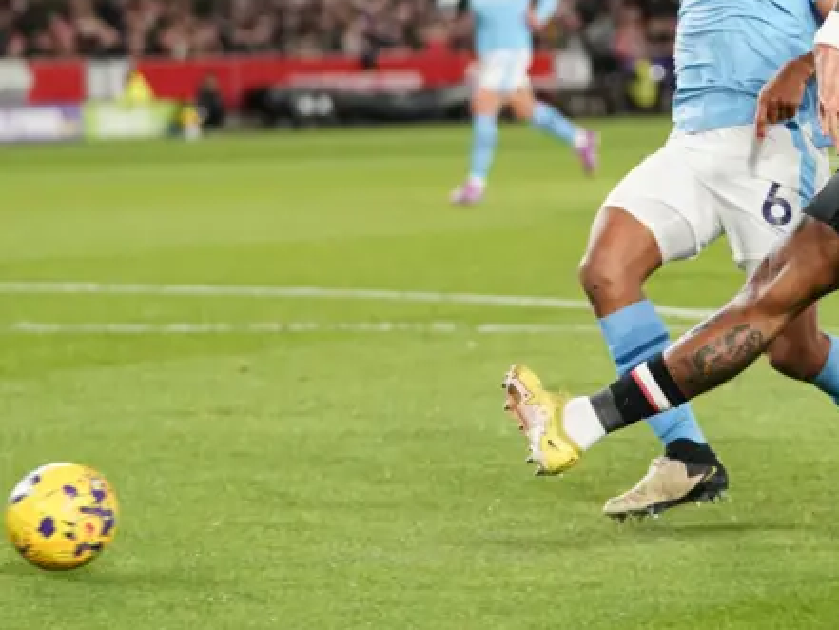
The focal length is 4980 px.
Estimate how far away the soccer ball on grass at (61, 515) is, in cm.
1307.0
